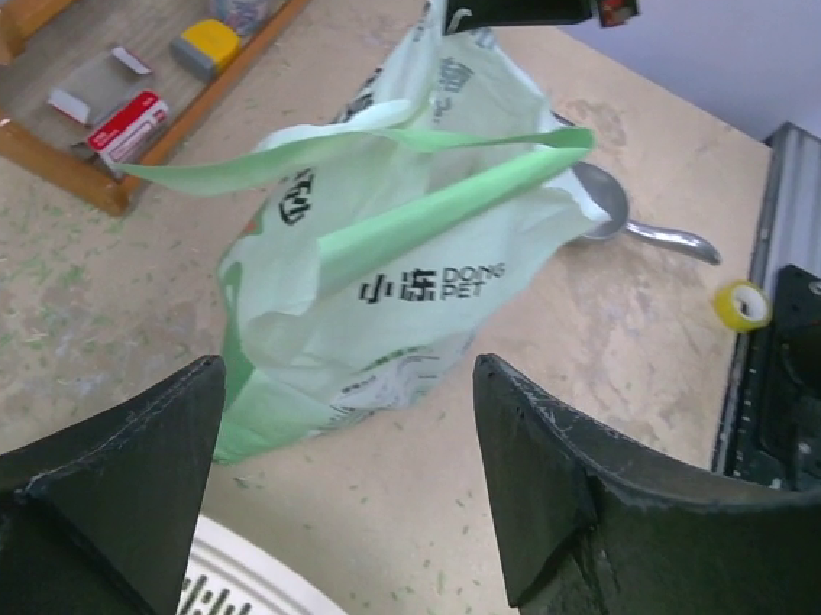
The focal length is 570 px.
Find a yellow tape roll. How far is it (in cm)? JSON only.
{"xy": [740, 303], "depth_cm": 54.0}
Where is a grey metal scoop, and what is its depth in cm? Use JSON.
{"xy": [601, 187], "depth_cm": 52.5}
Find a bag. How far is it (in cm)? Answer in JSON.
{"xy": [416, 213], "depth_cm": 17.5}
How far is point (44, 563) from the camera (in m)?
0.066
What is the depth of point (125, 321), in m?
0.416
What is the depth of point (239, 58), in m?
0.504
